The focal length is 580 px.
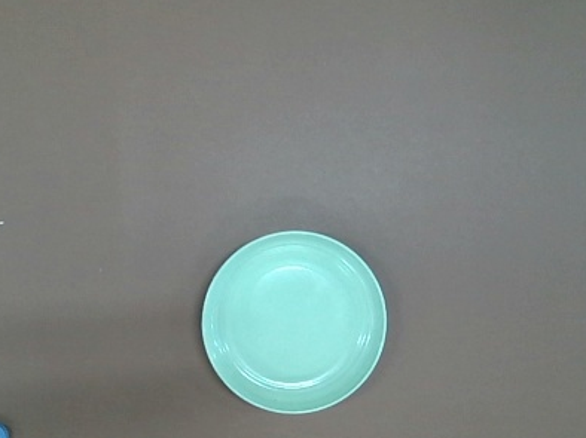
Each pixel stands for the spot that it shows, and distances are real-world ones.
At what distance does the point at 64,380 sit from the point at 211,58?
15.26 inches

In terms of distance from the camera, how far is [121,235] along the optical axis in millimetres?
615

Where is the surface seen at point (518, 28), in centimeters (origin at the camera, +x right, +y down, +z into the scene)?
(24.1, -20.3, 65.9)

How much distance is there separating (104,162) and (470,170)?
39.8 cm

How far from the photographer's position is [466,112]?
652 mm

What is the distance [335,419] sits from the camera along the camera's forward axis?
633 mm

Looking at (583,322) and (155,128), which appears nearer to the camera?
(155,128)

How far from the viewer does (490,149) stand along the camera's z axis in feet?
2.146

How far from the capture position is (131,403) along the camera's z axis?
0.613m

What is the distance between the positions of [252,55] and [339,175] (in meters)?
0.159

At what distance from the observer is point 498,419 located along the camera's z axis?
0.650m

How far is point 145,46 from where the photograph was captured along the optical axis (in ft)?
2.037

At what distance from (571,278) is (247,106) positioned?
1.333 ft

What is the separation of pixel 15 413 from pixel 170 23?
46.1cm

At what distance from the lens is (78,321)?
0.609 metres

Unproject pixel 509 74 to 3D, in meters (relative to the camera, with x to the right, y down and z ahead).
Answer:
(0.232, -0.155, 0.657)

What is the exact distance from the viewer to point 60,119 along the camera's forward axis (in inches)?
24.05

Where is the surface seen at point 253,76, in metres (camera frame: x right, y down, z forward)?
(-0.043, -0.152, 0.632)

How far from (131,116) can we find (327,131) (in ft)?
0.695
